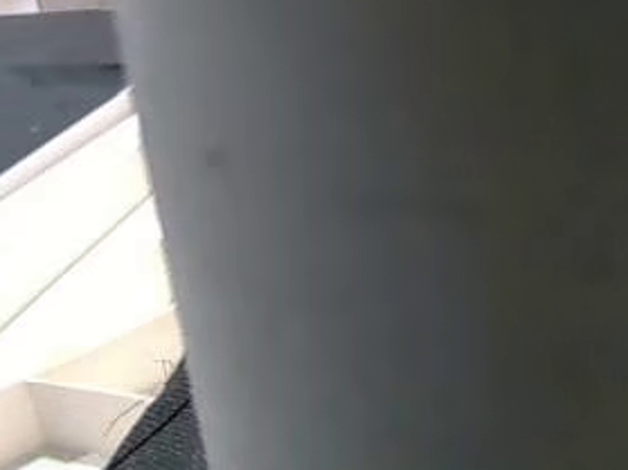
### Estimate how far from the lens point (88,437) is. Use metres. Answer in a sentence.
It's roughly 0.350 meters from the lens.

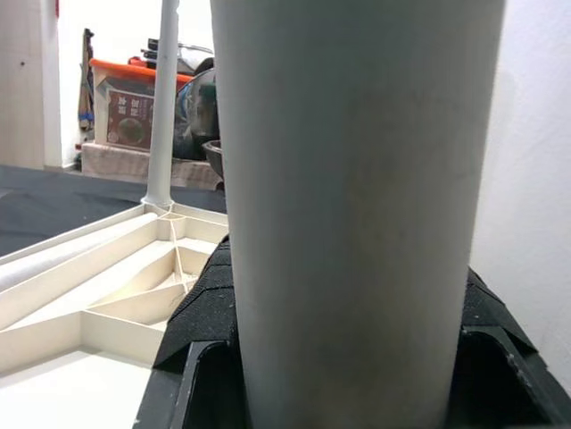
### Estimate how far from the lens point (3,317) is. Use metres. Answer in a sentence.
It's roughly 0.300 meters from the lens.

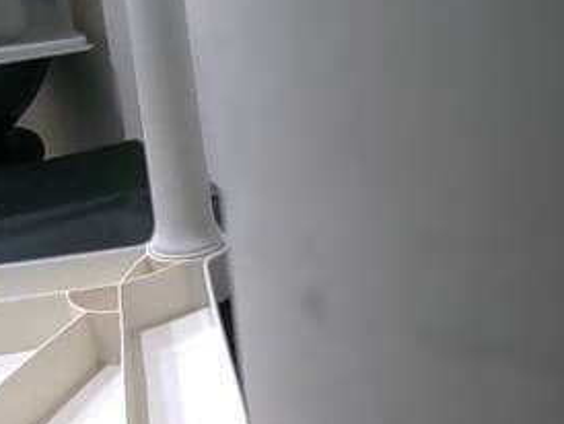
### Estimate how far from the lens point (64,283) is. Use metres. Answer in a sentence.
It's roughly 0.489 meters from the lens.

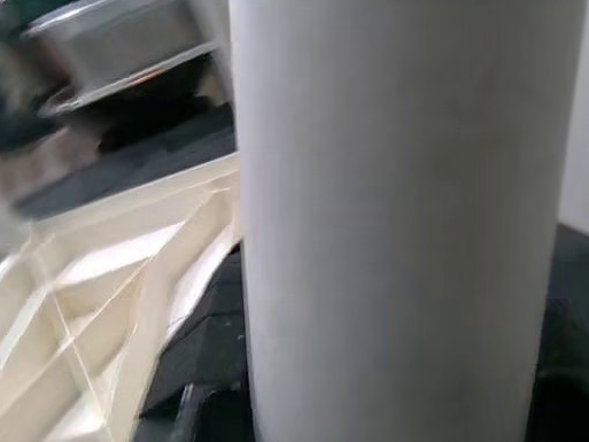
### Estimate how far from the lens point (118,155) is. Use metres. Answer in a sentence.
It's roughly 0.725 meters from the lens.

